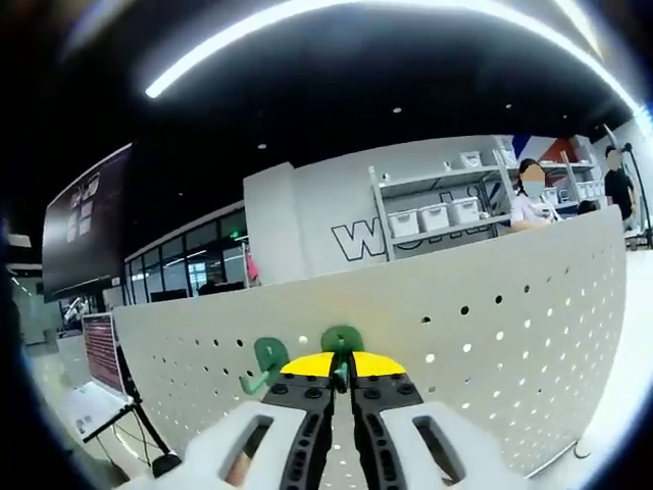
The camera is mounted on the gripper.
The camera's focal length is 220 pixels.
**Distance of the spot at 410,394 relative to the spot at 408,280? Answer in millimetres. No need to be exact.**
Estimated: 64 millimeters.

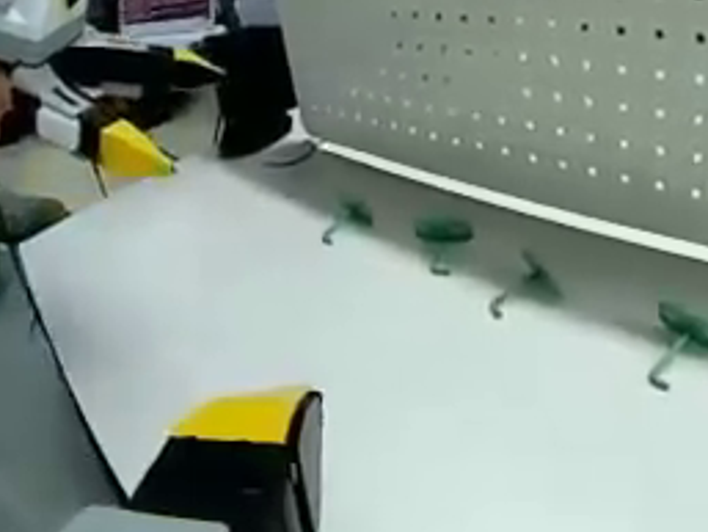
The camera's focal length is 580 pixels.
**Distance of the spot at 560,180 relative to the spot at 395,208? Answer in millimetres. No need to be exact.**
Estimated: 151 millimeters.

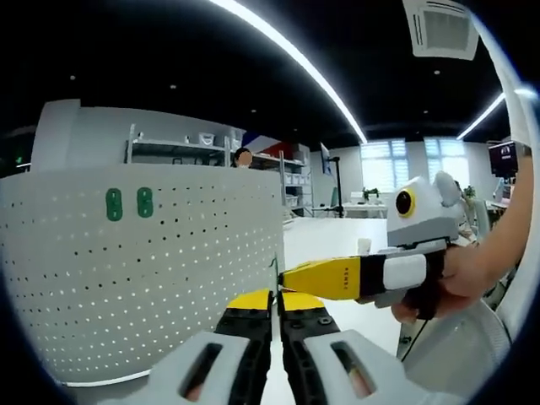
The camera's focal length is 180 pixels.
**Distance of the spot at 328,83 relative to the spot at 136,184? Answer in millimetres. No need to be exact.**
Estimated: 2692 millimeters.

